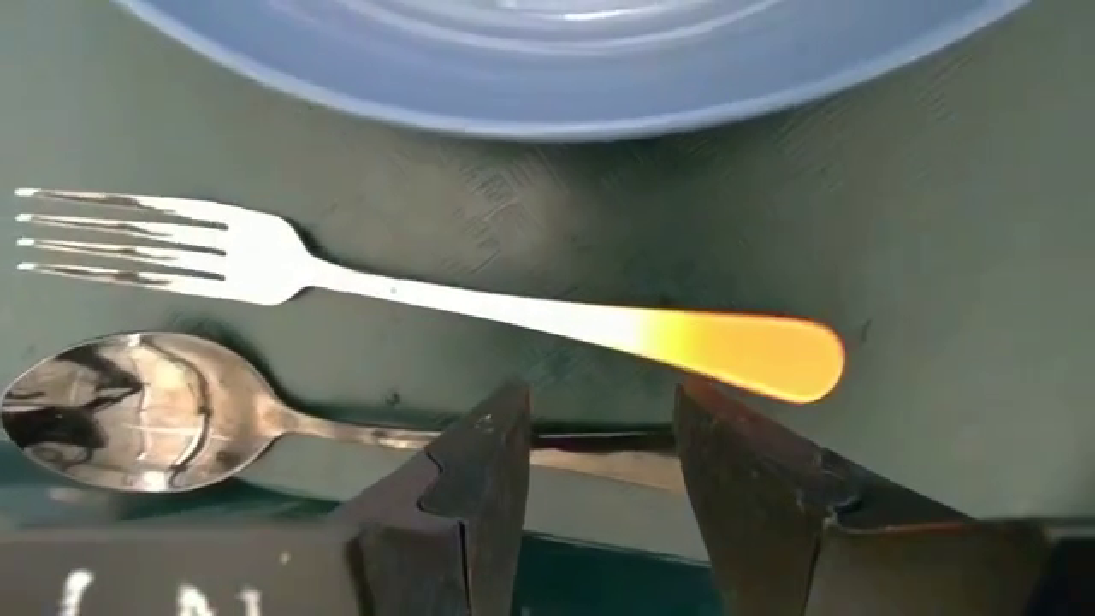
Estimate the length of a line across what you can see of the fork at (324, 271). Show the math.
Physical size ≈ 22.1 cm
Opposite edges: (18, 219), (844, 360)
Size in pixels = √((844 - 18)² + (360 - 219)²) = 838 px
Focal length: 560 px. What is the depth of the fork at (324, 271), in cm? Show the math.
Depth = focal length · physical size / size in pixels = 560 · 22.1 / 838 = 14.8 cm
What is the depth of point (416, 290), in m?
0.14
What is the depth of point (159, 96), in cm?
14.0
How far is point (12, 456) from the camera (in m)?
0.14
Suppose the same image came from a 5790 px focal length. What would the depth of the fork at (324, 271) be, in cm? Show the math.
Depth = focal length · physical size / size in pixels = 5790 · 22.1 / 838 = 152.7 cm
